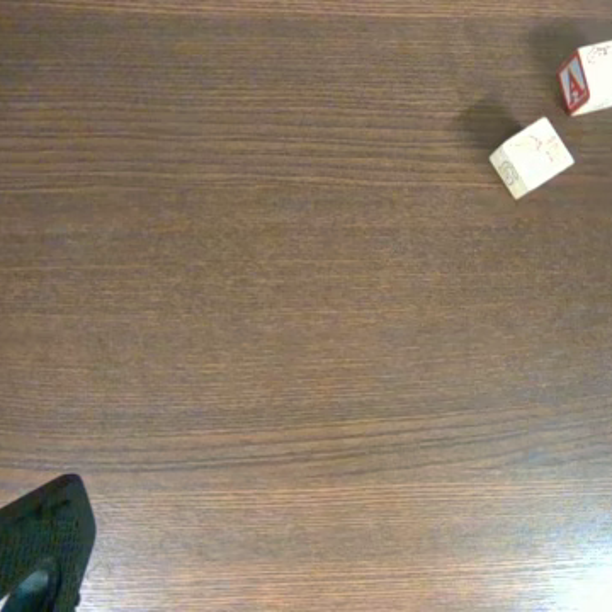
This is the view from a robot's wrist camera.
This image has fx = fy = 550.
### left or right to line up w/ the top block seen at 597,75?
right

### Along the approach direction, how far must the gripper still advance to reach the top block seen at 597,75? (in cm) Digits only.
26.5

